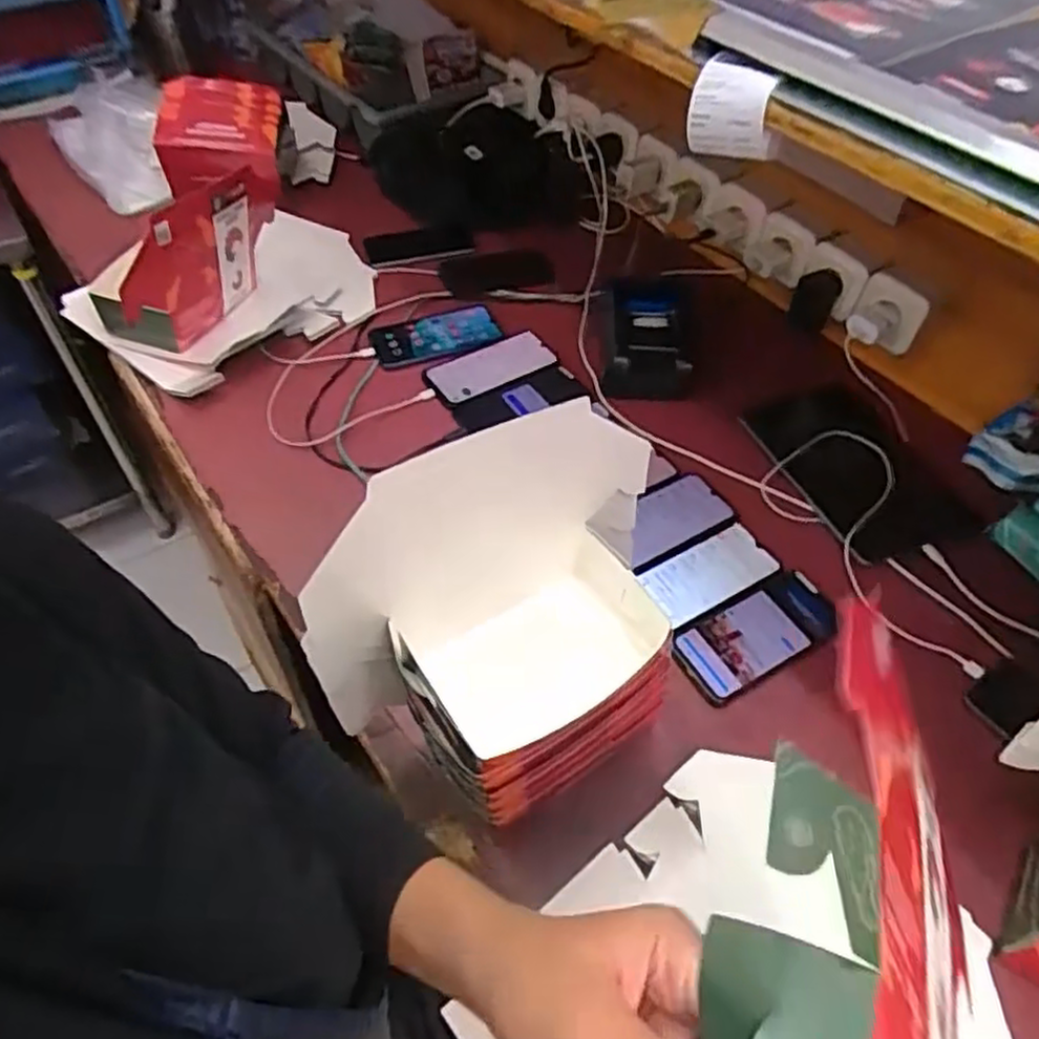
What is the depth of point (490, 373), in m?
0.964
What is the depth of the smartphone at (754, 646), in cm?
73.2
